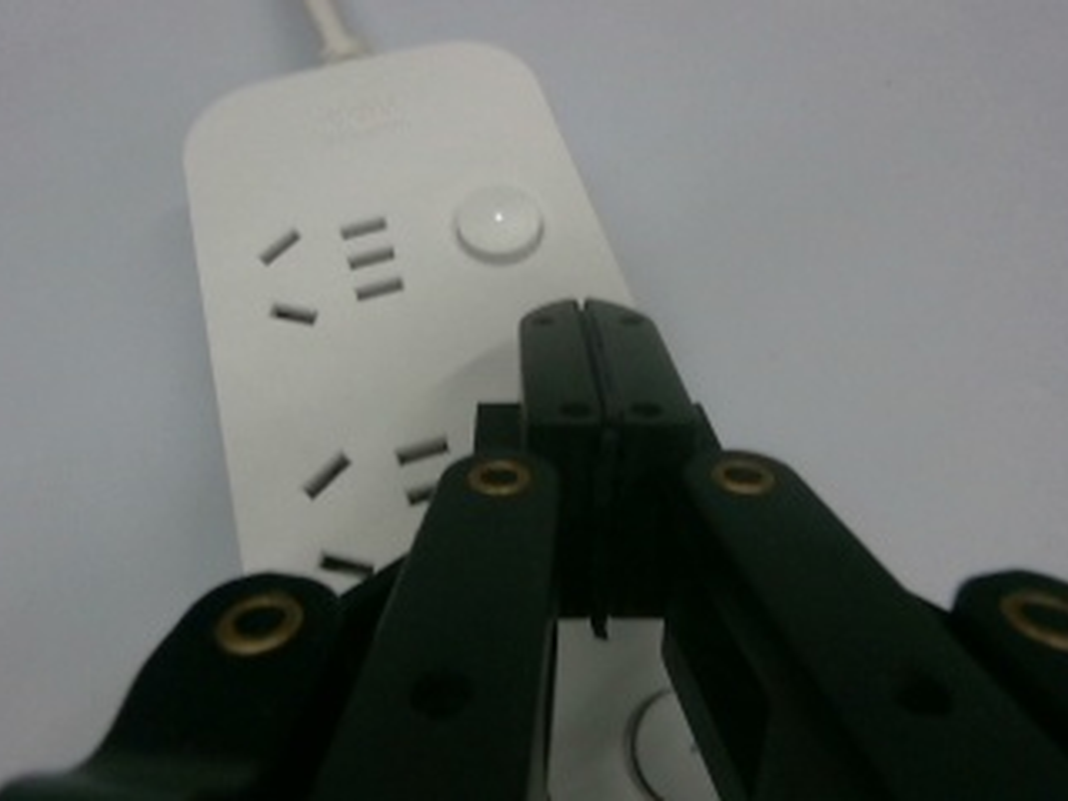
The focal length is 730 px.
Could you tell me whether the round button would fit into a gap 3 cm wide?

Yes

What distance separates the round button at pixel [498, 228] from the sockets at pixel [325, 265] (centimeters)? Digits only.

3.0

